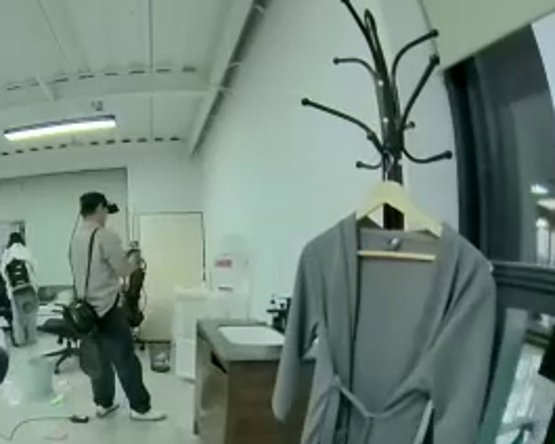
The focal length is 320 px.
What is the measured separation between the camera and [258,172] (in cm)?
240.5

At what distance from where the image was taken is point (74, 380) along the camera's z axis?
2.104 meters

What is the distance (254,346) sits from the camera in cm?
131.3

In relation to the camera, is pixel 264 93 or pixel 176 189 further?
pixel 176 189

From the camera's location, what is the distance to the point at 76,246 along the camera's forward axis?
1.613 m

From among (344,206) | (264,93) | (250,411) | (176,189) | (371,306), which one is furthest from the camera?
(176,189)

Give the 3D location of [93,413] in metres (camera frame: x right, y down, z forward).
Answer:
(-1.175, 1.295, 1.625)

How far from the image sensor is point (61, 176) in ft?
12.413

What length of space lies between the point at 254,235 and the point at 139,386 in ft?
4.422

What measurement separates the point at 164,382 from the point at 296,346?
211.1cm

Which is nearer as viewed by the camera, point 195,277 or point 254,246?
point 254,246

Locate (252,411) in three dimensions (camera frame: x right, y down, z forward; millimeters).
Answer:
(-47, 698, 1086)

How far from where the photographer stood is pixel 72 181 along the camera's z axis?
12.553 feet

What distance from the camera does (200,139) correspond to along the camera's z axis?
171.20 inches

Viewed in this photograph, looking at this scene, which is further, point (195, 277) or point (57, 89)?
point (195, 277)

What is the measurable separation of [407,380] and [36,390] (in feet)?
8.301

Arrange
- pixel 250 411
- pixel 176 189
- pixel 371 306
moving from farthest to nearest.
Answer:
pixel 176 189
pixel 250 411
pixel 371 306

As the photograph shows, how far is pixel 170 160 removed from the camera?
440.1 centimetres

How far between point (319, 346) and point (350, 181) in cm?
78.2

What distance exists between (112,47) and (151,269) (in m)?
2.586

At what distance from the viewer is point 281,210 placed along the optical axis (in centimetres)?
200.6

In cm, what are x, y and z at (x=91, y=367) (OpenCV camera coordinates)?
(-108.6, 86.5, 154.5)

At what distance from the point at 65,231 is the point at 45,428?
9.948 ft
